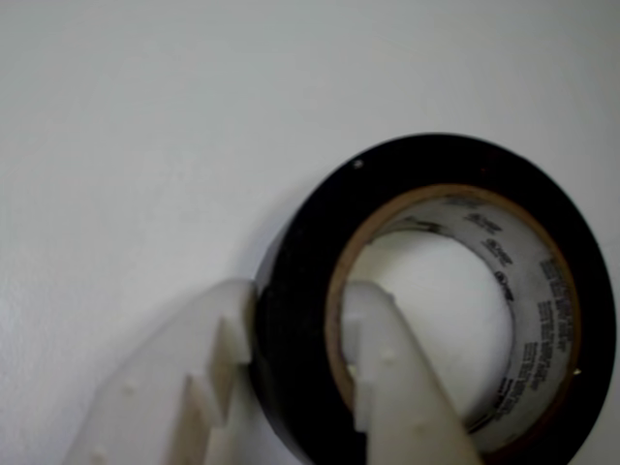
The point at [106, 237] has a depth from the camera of 12.3 cm.
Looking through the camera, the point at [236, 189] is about 13.6 cm away.
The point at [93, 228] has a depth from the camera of 12.3 cm.
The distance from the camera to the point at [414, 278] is 14.6 cm.
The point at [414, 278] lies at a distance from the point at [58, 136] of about 21.8 cm.
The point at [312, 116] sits 14.9 cm from the camera.
